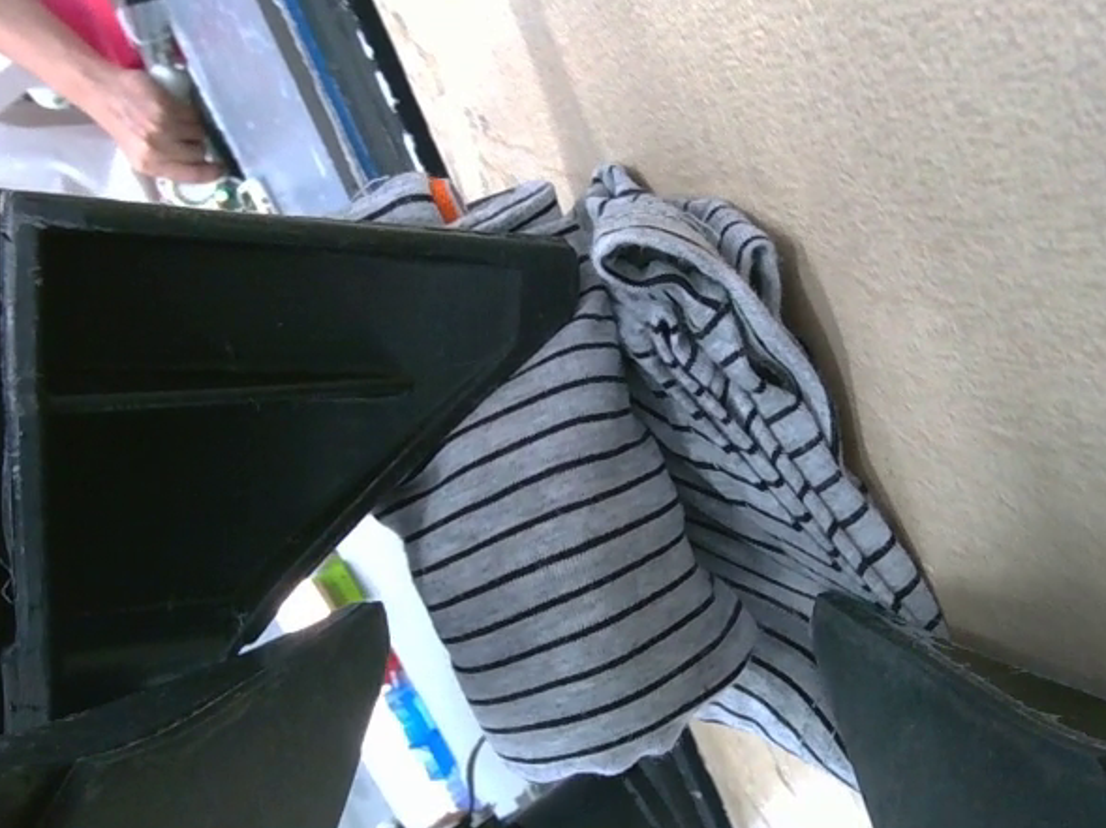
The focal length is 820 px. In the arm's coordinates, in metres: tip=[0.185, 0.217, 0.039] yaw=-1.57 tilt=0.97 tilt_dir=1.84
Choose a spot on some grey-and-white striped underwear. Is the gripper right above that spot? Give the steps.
Grey-and-white striped underwear: pixel (631, 521)
Spot straight below the gripper: (597, 602)
Error right in the picture ≈ -0.003 m
Error up in the picture ≈ 0.017 m
Picture right, in the arm's axes = (cos(yaw), sin(yaw)) = (cos(-1.57), sin(-1.57)) = (0.001, -1.000)
Picture up, in the arm's axes = (-sin(yaw), cos(yaw)) = (1.000, 0.001)
Move = error right × picture right + error up × picture up = -0.003 × (0.001, -1.000) + 0.017 × (1.000, 0.001) = (0.017, 0.003) m
New position = tip + move = (0.185, 0.217) + (0.017, 0.003) = (0.202, 0.220) m
Distance to move = √(0.017² + 0.003²) = 0.017 m
Lined up (within 0.02 m)? 0.017 < 0.02, so yes
